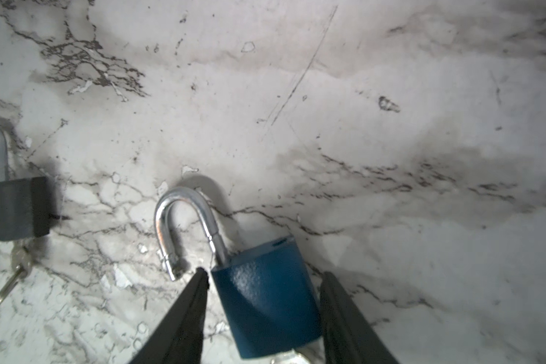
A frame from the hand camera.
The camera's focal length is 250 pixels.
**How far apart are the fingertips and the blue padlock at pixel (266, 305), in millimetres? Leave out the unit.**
6

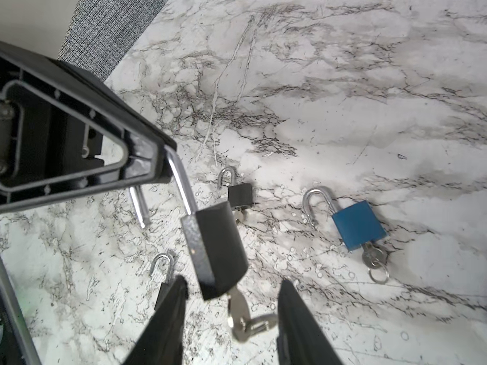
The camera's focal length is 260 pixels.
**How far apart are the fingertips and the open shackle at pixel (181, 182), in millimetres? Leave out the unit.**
42

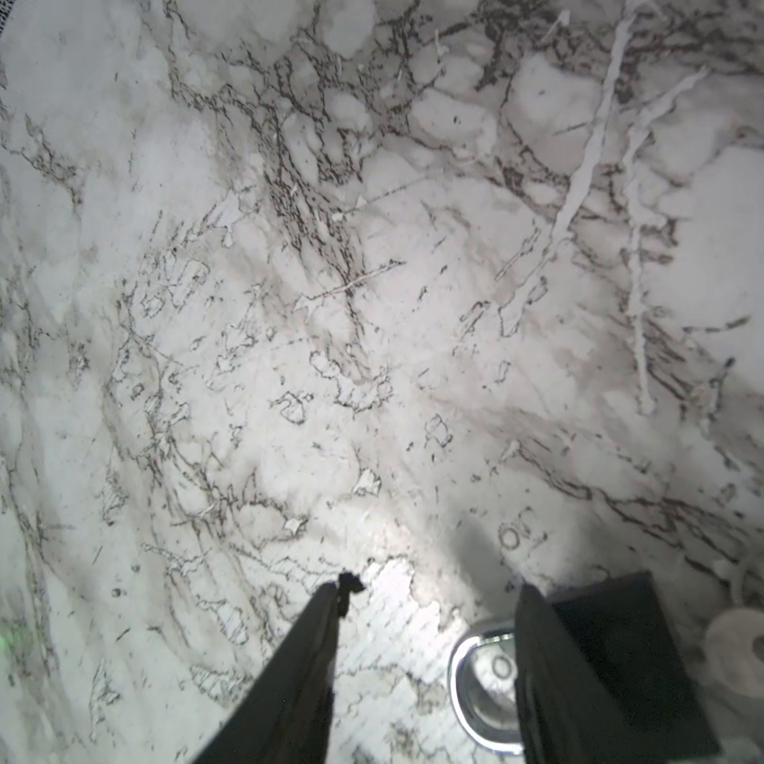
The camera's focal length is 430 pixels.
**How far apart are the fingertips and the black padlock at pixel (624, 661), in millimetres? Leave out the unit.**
43

